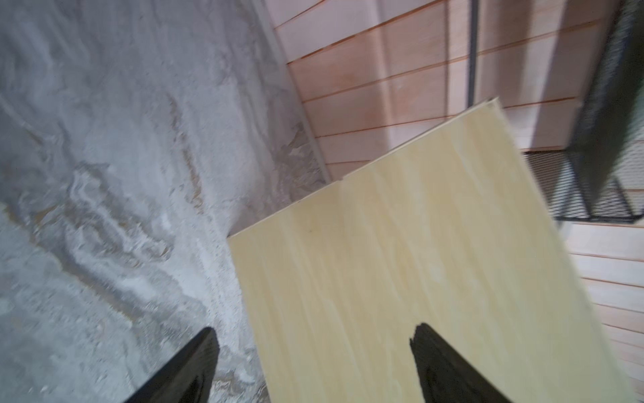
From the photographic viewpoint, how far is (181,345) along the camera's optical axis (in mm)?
257

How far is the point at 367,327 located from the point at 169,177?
24.0 centimetres

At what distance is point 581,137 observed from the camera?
26.6cm

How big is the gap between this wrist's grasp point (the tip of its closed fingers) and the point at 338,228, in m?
0.121

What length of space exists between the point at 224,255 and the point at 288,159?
0.175m

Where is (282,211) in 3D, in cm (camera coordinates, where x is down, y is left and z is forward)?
(0.6, 3.5, 23.7)

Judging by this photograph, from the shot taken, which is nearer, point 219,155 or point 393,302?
point 393,302

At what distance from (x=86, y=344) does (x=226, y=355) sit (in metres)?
0.157

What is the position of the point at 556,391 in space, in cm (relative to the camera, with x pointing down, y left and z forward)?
(11.7, -16.3, 15.2)

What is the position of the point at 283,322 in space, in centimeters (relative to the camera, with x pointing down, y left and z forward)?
(11.3, 3.4, 23.4)

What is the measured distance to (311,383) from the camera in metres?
0.218

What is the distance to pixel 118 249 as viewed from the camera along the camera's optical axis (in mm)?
206

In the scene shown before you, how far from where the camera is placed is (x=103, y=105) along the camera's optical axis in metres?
0.192

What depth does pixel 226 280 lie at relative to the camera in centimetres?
29.9

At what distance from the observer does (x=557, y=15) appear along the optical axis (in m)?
0.233

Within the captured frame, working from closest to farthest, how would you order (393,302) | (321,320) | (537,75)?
(393,302), (321,320), (537,75)

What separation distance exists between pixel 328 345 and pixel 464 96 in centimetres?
33.9

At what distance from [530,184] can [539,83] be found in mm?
201

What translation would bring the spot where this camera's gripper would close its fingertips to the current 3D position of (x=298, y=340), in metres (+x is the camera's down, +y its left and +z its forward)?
(0.076, 0.018, 0.131)

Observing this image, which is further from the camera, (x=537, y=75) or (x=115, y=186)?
(x=537, y=75)

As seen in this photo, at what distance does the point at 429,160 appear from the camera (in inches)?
7.06

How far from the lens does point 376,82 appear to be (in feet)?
1.117

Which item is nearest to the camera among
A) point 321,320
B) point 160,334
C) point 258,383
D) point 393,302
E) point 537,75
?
point 393,302

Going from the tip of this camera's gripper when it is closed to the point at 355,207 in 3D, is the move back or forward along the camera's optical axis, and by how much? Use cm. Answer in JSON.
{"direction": "forward", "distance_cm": 10.8}

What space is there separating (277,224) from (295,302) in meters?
0.076

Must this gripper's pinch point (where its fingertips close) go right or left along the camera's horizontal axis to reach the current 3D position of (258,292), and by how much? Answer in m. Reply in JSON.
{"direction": "left", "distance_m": 0.064}

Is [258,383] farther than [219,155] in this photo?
Yes
